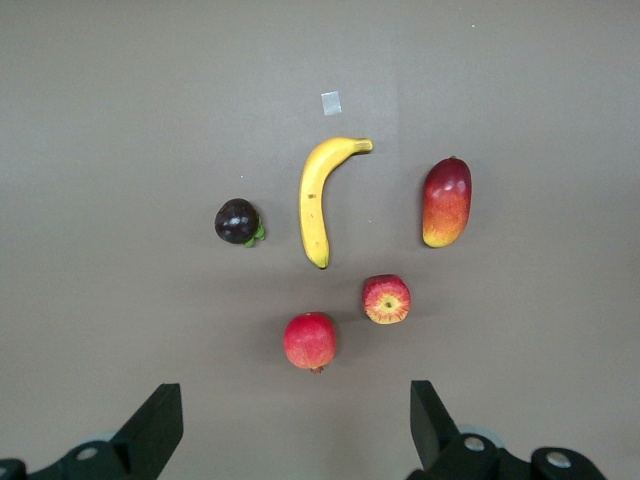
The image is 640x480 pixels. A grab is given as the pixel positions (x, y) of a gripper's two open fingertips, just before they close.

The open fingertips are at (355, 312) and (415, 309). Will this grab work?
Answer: Yes

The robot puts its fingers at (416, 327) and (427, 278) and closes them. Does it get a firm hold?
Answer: No

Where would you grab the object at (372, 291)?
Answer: [[357, 307], [413, 284]]

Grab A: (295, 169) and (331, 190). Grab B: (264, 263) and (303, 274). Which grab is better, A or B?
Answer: A

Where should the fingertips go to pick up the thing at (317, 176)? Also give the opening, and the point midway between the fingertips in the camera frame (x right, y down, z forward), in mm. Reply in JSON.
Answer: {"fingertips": [[292, 186], [331, 201]], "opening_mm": 59, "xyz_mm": [-16, -72, 550]}

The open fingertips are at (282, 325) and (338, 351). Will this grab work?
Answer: Yes

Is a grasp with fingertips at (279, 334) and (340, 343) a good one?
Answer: Yes

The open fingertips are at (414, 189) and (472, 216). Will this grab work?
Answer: Yes

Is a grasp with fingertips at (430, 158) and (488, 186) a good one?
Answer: No

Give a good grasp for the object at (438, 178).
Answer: [[415, 203], [474, 201]]

